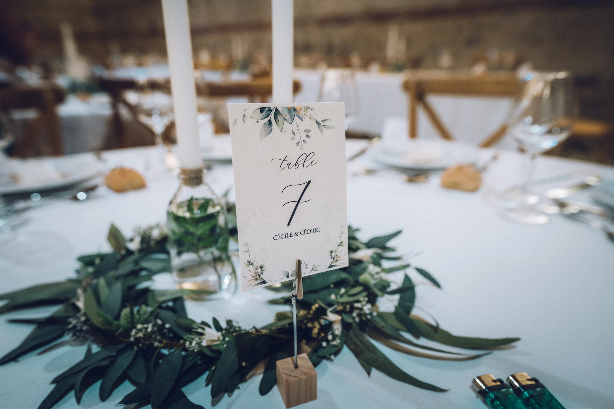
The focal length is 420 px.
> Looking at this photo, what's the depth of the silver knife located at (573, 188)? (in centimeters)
72.7
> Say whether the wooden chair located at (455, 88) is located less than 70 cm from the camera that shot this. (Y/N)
N.
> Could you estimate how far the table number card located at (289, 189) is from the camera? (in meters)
0.339
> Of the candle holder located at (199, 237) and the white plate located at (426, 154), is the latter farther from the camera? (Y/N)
Y.
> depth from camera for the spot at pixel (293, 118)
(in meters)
0.328
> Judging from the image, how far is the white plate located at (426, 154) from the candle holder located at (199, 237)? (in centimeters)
56.7
